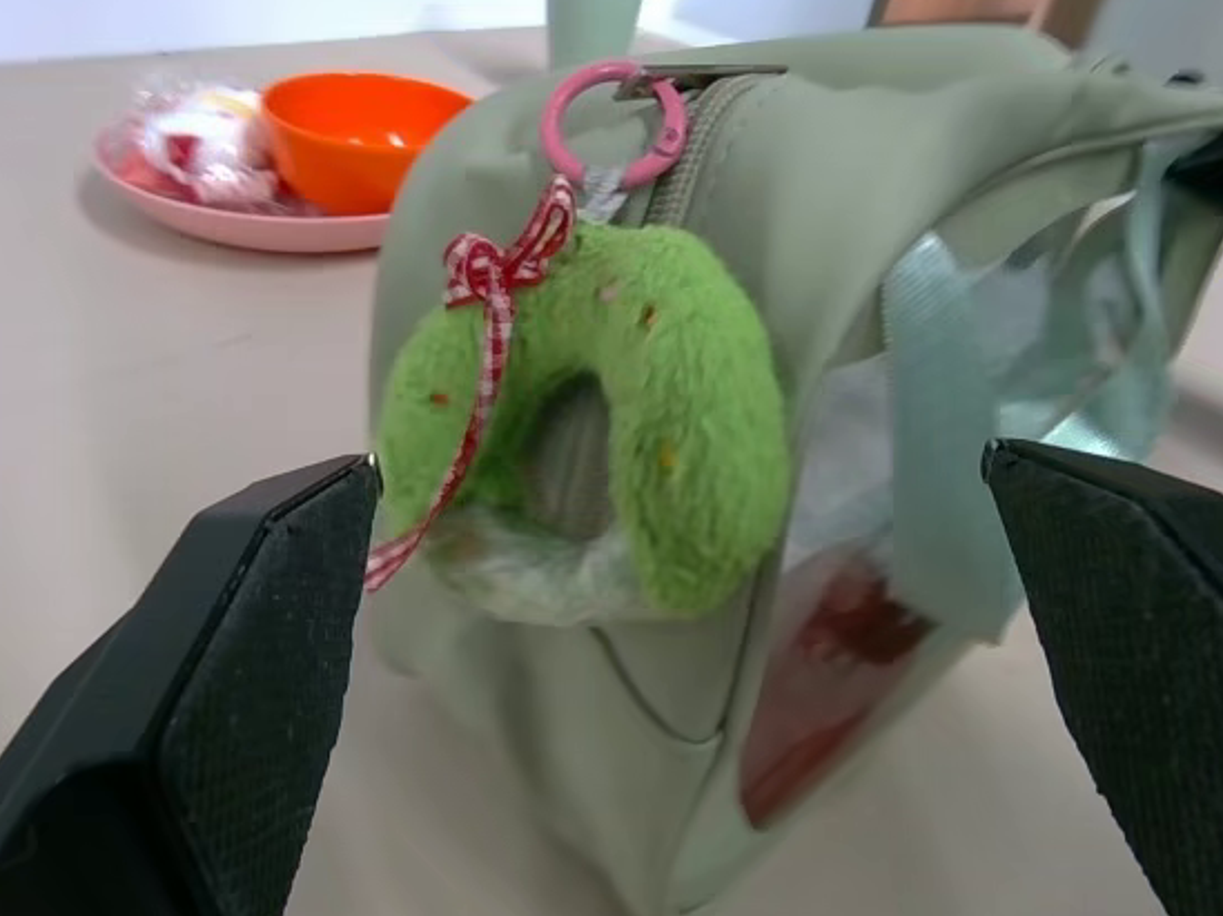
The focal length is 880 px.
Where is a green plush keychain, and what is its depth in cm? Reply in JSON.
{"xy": [636, 308], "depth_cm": 11.1}
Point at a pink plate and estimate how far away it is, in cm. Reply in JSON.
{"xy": [292, 235], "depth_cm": 39.8}
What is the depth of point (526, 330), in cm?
12.3
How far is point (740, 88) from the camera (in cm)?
13.9
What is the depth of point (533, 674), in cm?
15.6
